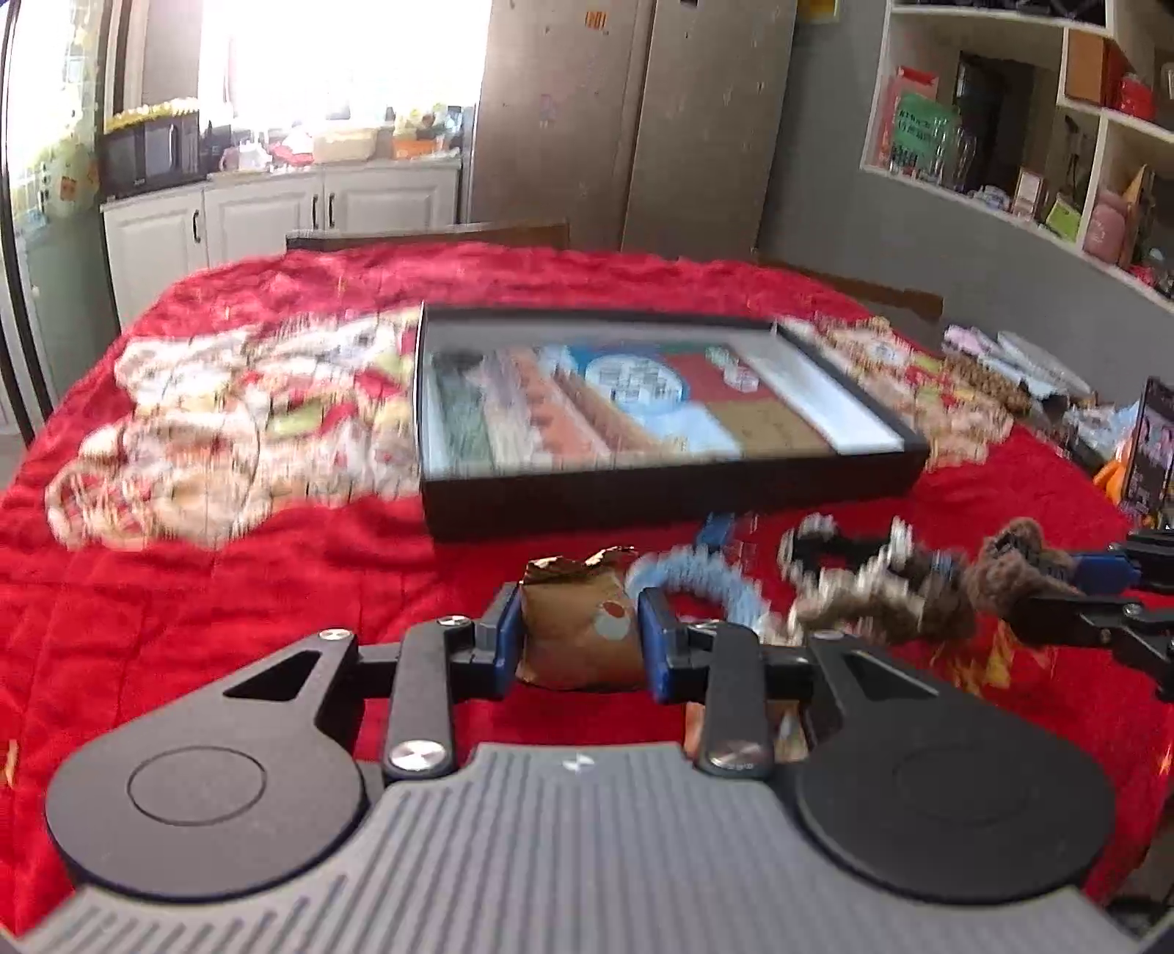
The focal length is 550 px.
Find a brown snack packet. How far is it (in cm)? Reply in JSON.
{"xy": [577, 607], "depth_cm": 13.5}
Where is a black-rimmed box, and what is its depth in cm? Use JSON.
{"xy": [552, 419], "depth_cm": 34.6}
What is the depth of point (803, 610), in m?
0.18
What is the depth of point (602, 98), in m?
1.25
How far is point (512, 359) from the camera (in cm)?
40.3
